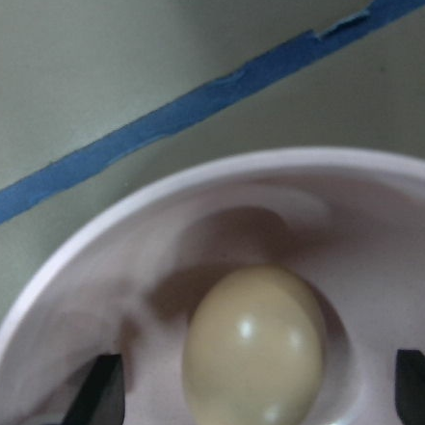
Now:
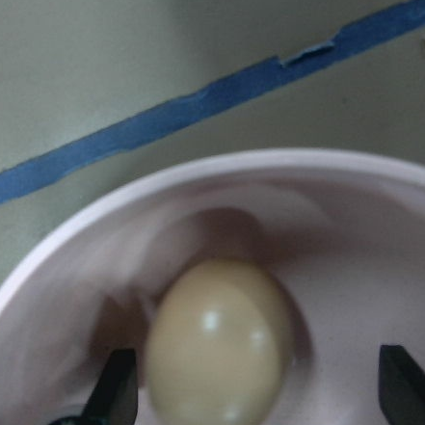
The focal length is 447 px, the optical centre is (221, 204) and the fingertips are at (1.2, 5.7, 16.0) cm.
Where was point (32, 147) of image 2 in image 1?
[76, 139]
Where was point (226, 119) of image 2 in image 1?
[264, 97]
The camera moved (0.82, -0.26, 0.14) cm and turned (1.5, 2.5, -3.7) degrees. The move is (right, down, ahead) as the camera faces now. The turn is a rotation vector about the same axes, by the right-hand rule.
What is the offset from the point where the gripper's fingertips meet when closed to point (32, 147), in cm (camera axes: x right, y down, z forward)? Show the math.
Match in image 1: (76, 139)
Lens distortion: small
With the camera's turn undone = (76, 139) rotated by (-1.5, -2.5, 3.7) degrees = (59, 140)
Shift in x = 59 − 32 = 27 px
Pixels from centre = 59 − 221 = -162 px
Depth = (focal length × move right − pixels from centre × move ahead) / shift = (447 × 0.82 − (-162) × 0.14) / 27 = (366.54 − (-22.68)) / 27 = 389.22 / 27 = 14.4 cm
Right of the camera = (x − centre x) × depth / focal length = (32 − 221) × 14.4 / 447 = -6.1 cm
Down from the camera = (y − centre y) × depth / focal length = (147 − 204) × 14.4 / 447 = -1.8 cm
Offset = (right, down, depth) − fingertips = (-6.1, -1.8, 14.4) − (1.2, 5.7, 16.0) = (-7.3, -7.5, -1.6) cm
If I closed now, would that point be between the fingertips? no
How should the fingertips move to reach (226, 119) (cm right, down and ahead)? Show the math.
Match in image 1: (264, 97)
Lens distortion: small
With the camera's turn undone = (264, 97) rotated by (-1.5, -2.5, 3.7) degrees = (251, 112)
Shift in x = 251 − 226 = 25 px
Pixels from centre = 251 − 221 = 30 px
Depth = (focal length × move right − pixels from centre × move ahead) / shift = (447 × 0.82 − 30 × 0.14) / 25 = (366.54 − 4.2) / 25 = 362.34 / 25 = 14.5 cm
Right of the camera = (x − centre x) × depth / focal length = (226 − 221) × 14.5 / 447 = 0.2 cm
Down from the camera = (y − centre y) × depth / focal length = (119 − 204) × 14.5 / 447 = -2.8 cm
Offset = (right, down, depth) − fingertips = (0.2, -2.8, 14.5) − (1.2, 5.7, 16.0) = (-1.0, -8.5, -1.5) cm
If I closed now, would that point be between the fingertips? no
